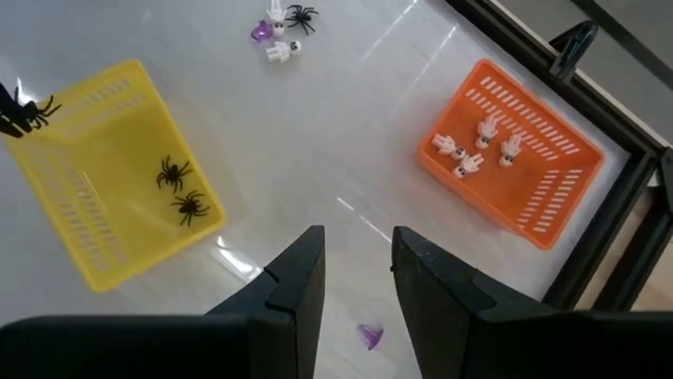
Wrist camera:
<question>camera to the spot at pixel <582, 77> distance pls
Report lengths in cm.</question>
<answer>Approximately 36.6 centimetres.</answer>
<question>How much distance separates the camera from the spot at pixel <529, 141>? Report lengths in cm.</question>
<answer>Approximately 35.7 centimetres.</answer>
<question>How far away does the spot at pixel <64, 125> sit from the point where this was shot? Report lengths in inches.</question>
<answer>Approximately 11.2 inches.</answer>
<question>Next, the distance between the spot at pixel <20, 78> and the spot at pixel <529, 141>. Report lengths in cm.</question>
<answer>Approximately 49.7 centimetres.</answer>
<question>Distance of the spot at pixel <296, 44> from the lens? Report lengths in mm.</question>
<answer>Approximately 334 millimetres.</answer>
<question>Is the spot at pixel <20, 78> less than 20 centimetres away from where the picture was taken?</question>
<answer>No.</answer>
